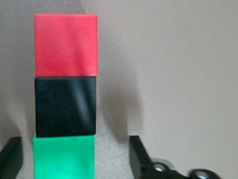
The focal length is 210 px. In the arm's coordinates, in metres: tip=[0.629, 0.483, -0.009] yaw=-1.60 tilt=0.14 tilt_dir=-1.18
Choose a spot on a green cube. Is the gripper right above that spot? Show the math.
Green cube: at (64, 163)
Spot straight below the gripper: (75, 141)
Gap right in the picture ≈ -0.010 m
Gap up in the picture ≈ 0.010 m (measured in the arm's xy plane; from this camera angle, the point appears below the landing spot)
Picture right, in the arm's axes = (cos(yaw), sin(yaw)) = (cos(-1.60), sin(-1.60)) = (-0.029, -1.000)
Picture up, in the arm's axes = (-sin(yaw), cos(yaw)) = (1.000, -0.029)
Move = gap right × picture right + gap up × picture up = -0.010 × (-0.029, -1.000) + 0.010 × (1.000, -0.029) = (0.010, 0.010) m
Target = tip + move = (0.629, 0.483) + (0.010, 0.010) = (0.639, 0.493) m
Distance to move = √(0.010² + 0.010²) = 0.014 m
Lined up (within 0.02 m)? 0.014 < 0.02, so yes
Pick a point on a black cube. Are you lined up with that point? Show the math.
Black cube: at (65, 106)
Spot straight below the gripper: (75, 141)
Gap right in the picture ≈ -0.008 m
Gap up in the picture ≈ 0.042 m
Picture right, in the arm's axes = (cos(yaw), sin(yaw)) = (cos(-1.60), sin(-1.60)) = (-0.029, -1.000)
Picture up, in the arm's axes = (-sin(yaw), cos(yaw)) = (1.000, -0.029)
Move = gap right × picture right + gap up × picture up = -0.008 × (-0.029, -1.000) + 0.042 × (1.000, -0.029) = (0.042, 0.007) m
Target = tip + move = (0.629, 0.483) + (0.042, 0.007) = (0.671, 0.490) m
Distance to move = √(0.042² + 0.007²) = 0.043 m
Lined up (within 0.02 m)? 0.043 ≥ 0.02, so no
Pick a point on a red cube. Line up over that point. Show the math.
Red cube: at (65, 44)
Spot straight below the gripper: (75, 141)
Gap right in the picture ≈ -0.007 m
Gap up in the picture ≈ 0.075 m
Picture right, in the arm's axes = (cos(yaw), sin(yaw)) = (cos(-1.60), sin(-1.60)) = (-0.029, -1.000)
Picture up, in the arm's axes = (-sin(yaw), cos(yaw)) = (1.000, -0.029)
Move = gap right × picture right + gap up × picture up = -0.007 × (-0.029, -1.000) + 0.075 × (1.000, -0.029) = (0.075, 0.005) m
Target = tip + move = (0.629, 0.483) + (0.075, 0.005) = (0.704, 0.488) m
Distance to move = √(0.075² + 0.005²) = 0.075 m
Lined up to begin with (within 0.02 m)? 0.075 ≥ 0.02, so no
